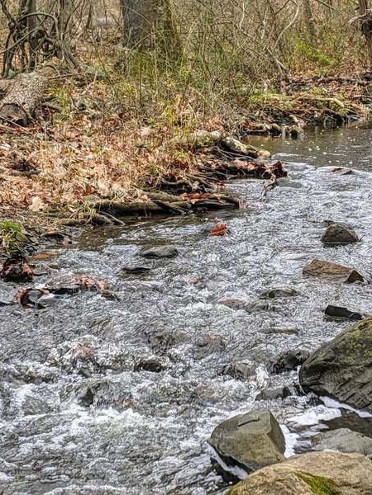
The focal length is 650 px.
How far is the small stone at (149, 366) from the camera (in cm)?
418.4
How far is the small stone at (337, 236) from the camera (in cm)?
643.0
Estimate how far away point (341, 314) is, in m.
4.73
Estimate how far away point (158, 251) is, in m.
6.20
